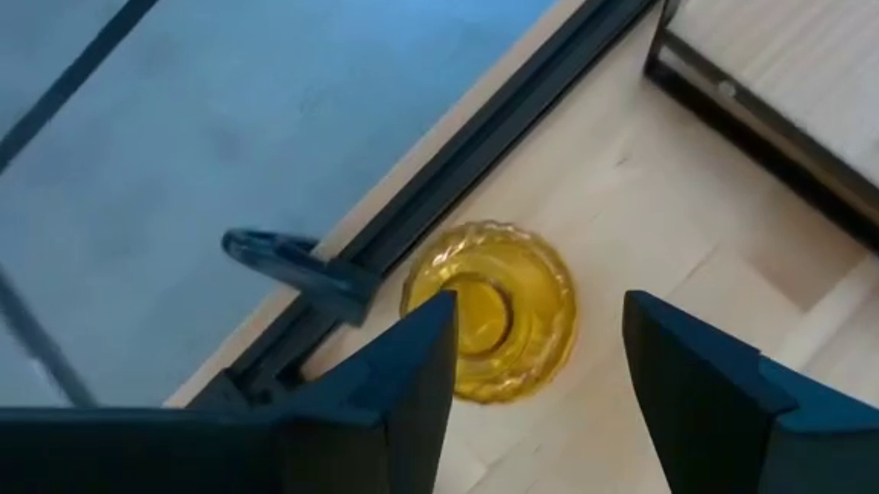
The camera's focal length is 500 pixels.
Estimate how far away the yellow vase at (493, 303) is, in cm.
15.7
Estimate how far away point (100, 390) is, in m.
1.18
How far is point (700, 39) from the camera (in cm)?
19.0
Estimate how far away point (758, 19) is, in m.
0.19
